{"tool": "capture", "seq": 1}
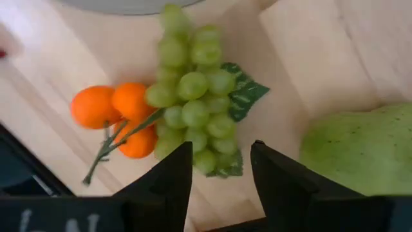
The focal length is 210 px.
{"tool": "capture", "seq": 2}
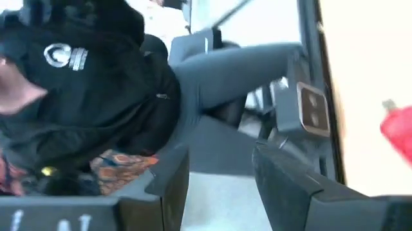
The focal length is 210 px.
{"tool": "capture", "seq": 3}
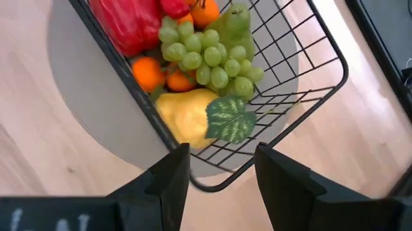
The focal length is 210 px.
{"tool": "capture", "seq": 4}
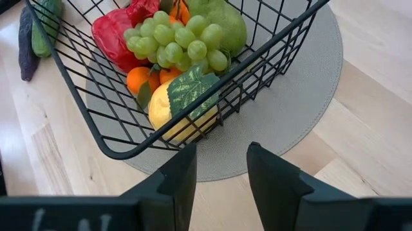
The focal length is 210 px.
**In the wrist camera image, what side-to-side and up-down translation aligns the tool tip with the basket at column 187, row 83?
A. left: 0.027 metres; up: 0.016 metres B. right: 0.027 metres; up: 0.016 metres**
A

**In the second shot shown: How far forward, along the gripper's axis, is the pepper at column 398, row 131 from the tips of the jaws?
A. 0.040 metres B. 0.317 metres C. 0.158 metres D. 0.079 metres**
A

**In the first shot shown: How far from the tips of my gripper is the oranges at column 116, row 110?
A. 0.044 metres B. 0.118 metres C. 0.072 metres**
B

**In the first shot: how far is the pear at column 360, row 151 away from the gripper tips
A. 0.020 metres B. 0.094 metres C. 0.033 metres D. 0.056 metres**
B

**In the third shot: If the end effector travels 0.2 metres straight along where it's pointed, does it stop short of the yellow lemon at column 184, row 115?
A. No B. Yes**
A

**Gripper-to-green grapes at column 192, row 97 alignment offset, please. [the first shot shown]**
Left: 0.019 metres; up: 0.018 metres

